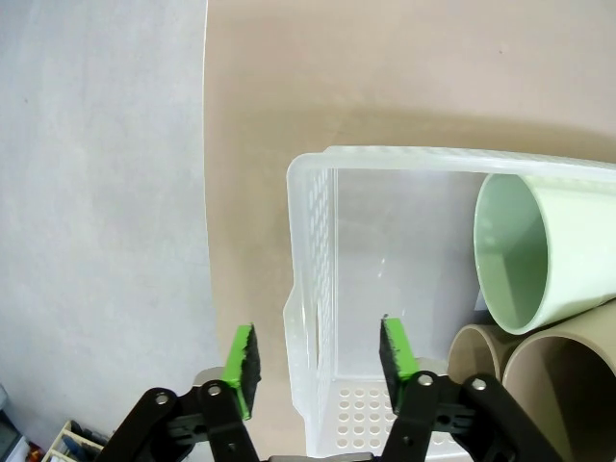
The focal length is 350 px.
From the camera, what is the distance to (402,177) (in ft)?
0.642

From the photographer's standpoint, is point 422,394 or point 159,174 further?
point 159,174

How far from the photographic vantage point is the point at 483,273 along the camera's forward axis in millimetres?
202

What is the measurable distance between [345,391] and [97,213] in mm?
1238

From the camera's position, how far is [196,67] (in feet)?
3.157

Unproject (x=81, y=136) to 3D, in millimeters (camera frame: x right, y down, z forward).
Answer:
(-793, -370, 1053)

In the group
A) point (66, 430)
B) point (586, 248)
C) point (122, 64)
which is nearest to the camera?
point (586, 248)

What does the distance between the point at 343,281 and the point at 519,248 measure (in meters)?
0.121

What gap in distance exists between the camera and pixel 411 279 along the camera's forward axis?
22.4 centimetres

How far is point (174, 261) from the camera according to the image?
1247mm

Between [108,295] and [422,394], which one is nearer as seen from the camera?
[422,394]

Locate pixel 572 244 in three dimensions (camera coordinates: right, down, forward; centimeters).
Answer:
(12.6, 0.3, 12.8)

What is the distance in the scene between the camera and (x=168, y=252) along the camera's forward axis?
123.1 centimetres

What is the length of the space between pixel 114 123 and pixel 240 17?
3.612ft

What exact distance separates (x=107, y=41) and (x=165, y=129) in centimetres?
39.3

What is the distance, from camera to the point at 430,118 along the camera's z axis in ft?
0.598

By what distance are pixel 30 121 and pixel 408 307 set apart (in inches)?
57.87

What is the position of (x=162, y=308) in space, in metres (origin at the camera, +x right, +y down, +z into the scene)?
(-0.569, 0.287, 1.339)

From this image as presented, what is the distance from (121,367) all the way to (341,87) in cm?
177.0

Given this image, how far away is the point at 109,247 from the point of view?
48.46 inches

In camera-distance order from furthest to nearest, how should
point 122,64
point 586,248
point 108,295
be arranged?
1. point 108,295
2. point 122,64
3. point 586,248

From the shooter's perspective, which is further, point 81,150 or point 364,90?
point 81,150

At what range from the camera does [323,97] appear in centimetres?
18.0
